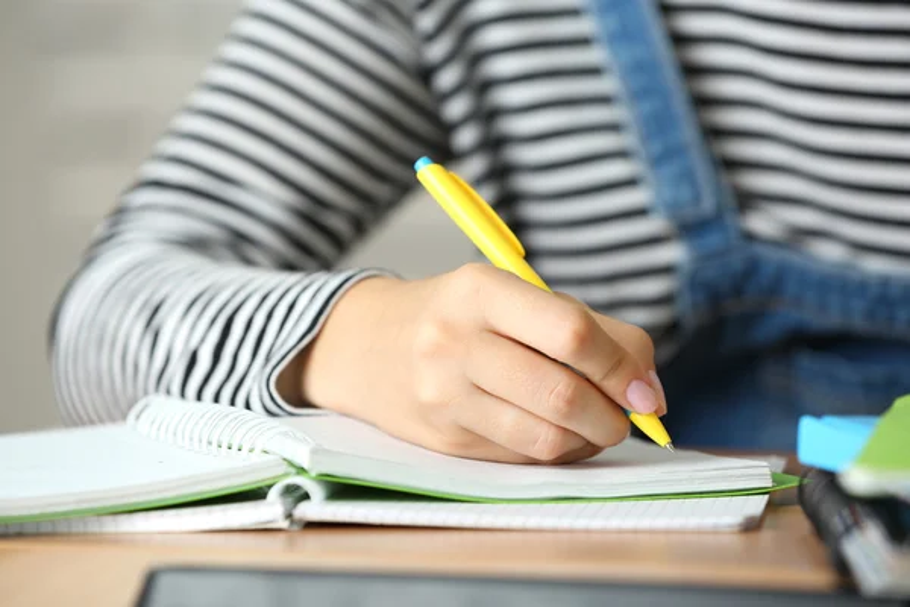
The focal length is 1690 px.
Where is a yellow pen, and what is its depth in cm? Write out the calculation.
Location: (502, 251)
Edge pixels: (423, 157), (672, 448)
Size in pixels = sqrt((672 - 423)**2 + (448 - 157)**2) = 383 px
Actual size ~ 13.8 cm
Depth = focal length * actual size / size in pixels = 1690 * 13.8 / 383 = 60.9 cm
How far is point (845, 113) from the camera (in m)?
0.78
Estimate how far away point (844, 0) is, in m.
0.77
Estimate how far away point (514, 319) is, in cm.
55.2
